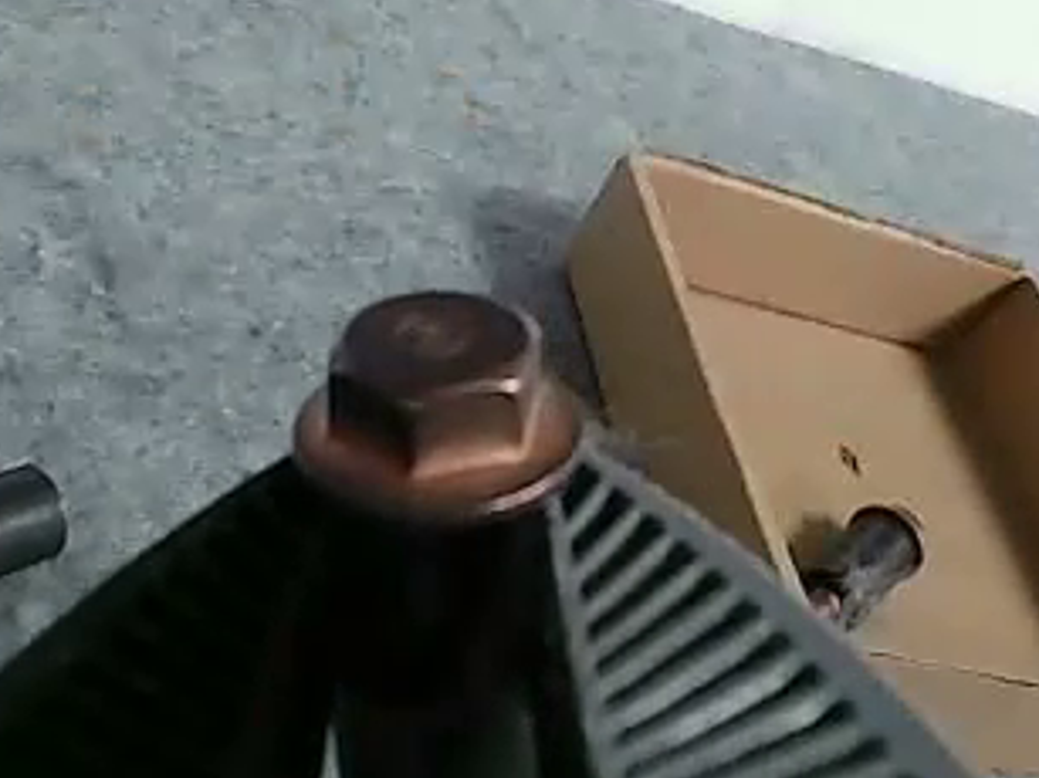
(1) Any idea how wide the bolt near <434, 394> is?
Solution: 0.7 inches.
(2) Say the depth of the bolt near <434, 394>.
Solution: 4.2 inches.
